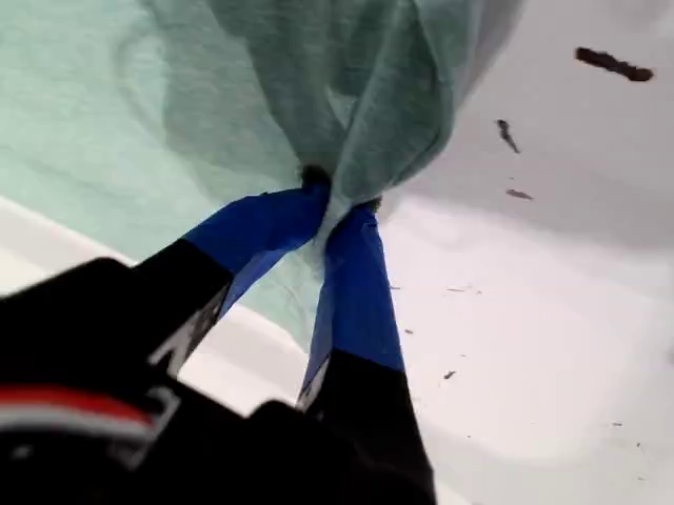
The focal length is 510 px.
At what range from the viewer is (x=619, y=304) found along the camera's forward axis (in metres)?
0.16

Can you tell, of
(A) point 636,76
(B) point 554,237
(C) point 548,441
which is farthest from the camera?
(C) point 548,441

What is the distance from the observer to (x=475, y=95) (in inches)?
5.47

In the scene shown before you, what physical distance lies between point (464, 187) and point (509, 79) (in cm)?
3.5

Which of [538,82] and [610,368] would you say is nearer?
[538,82]

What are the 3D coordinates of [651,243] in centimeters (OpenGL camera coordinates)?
(8.9, 0.3, -14.6)

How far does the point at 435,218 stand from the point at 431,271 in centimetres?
2.3

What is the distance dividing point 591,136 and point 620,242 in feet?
0.12

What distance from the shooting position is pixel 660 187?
13.6cm

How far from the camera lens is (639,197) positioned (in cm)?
13.9

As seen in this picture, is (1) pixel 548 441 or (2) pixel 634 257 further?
(1) pixel 548 441

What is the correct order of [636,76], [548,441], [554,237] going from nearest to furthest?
[636,76]
[554,237]
[548,441]

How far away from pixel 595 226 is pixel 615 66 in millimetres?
46

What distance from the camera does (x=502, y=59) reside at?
0.429 feet

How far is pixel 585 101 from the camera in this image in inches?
5.11

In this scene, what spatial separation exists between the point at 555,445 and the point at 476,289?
84 mm

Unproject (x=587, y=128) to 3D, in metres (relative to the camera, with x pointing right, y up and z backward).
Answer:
(0.065, 0.032, -0.133)

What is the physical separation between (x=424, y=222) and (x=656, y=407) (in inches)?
4.11

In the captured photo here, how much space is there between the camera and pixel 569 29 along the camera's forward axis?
12.1cm

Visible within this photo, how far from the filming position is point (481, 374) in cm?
20.4

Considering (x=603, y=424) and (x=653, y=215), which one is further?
(x=603, y=424)

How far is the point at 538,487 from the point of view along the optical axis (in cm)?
23.4

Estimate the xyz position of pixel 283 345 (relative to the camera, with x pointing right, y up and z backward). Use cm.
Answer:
(-2.4, -4.5, -24.9)
